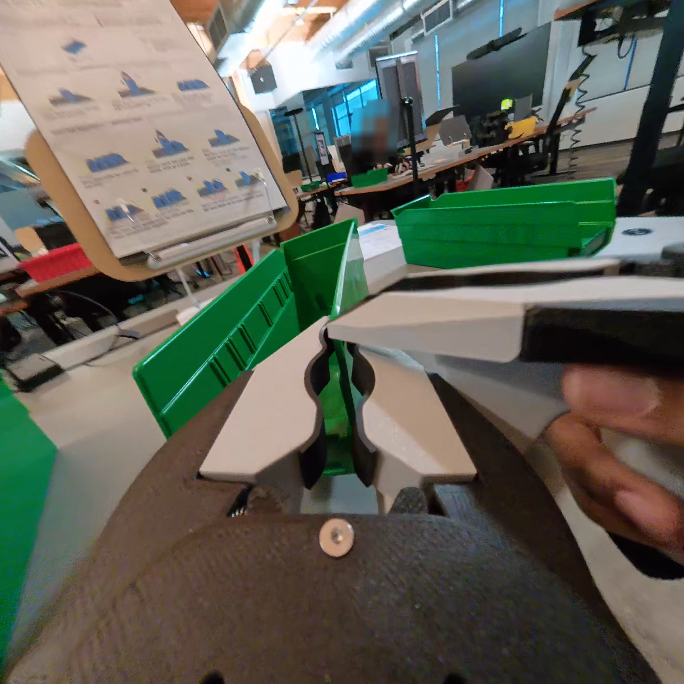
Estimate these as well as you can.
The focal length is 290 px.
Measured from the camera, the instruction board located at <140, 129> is 0.44 m away.
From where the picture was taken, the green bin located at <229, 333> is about 0.22 m away.
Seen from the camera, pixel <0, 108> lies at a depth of 4.50 m.
